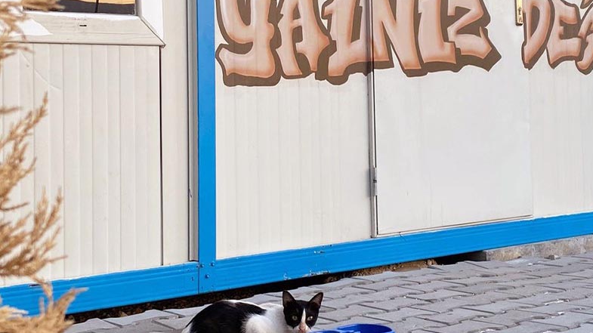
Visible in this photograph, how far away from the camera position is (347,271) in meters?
5.90

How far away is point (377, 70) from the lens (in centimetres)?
585

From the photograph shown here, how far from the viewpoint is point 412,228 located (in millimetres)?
5982

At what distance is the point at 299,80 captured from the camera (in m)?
5.52

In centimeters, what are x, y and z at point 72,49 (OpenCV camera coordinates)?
(-110, -58, 466)

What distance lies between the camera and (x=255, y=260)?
528 cm

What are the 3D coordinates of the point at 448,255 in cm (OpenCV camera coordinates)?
(104, 61, 629)

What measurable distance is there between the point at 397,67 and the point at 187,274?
1970mm

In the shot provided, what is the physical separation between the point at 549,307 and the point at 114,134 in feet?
7.97

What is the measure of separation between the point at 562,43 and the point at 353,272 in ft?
8.41

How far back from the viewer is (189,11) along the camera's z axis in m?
5.07

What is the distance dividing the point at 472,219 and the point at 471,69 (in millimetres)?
1041

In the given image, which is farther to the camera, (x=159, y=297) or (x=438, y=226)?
(x=438, y=226)

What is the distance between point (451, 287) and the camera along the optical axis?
546cm

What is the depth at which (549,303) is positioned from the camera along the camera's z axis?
16.1 ft

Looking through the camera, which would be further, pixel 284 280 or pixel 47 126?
pixel 284 280

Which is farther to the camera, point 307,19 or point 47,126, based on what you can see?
point 307,19

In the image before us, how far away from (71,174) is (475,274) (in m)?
2.67

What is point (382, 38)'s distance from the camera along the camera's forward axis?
5890 mm

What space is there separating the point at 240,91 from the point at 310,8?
2.39 ft

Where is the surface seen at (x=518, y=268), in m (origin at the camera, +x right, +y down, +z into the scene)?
(1.50, 0.69, 6.16)
